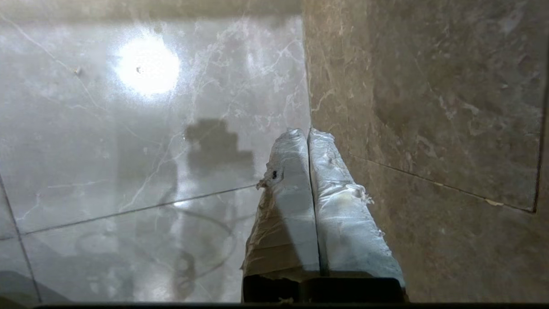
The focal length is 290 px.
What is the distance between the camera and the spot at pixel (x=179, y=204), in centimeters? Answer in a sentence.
Measured from the camera, the spot at pixel (x=179, y=204) is 56.2 centimeters away.

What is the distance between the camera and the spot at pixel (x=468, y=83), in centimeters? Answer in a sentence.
Measured from the camera, the spot at pixel (x=468, y=83) is 27.6 centimeters away.

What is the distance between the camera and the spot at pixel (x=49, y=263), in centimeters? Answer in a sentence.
Measured from the camera, the spot at pixel (x=49, y=263) is 51.3 centimeters away.

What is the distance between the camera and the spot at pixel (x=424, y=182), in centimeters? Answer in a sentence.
Measured from the camera, the spot at pixel (x=424, y=182) is 35.5 centimeters away.

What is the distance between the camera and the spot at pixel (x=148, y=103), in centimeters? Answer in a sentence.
Measured from the camera, the spot at pixel (x=148, y=103) is 51.7 centimeters away.

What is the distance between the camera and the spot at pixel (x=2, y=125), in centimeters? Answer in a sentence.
Measured from the camera, the spot at pixel (x=2, y=125) is 45.7 centimeters away.

